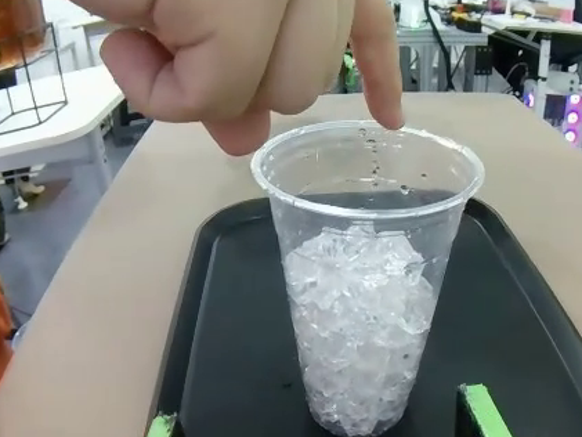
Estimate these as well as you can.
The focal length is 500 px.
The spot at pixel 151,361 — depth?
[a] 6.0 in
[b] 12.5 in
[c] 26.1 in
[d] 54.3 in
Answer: b
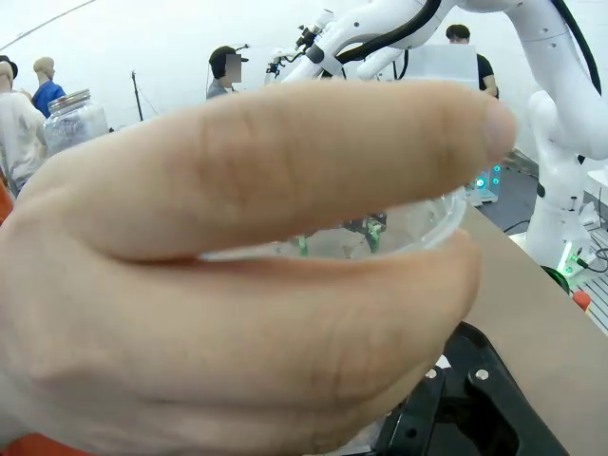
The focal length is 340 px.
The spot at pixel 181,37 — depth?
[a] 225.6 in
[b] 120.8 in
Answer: b
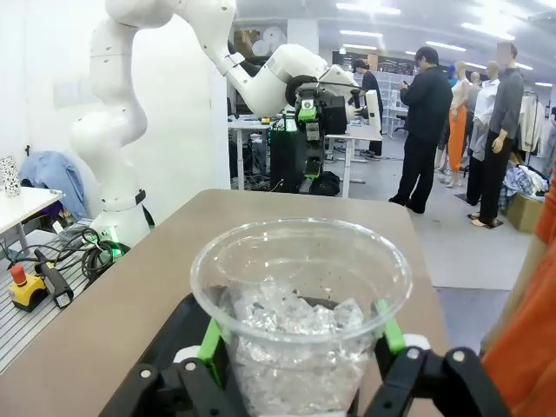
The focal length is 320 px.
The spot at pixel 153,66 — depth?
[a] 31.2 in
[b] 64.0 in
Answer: b
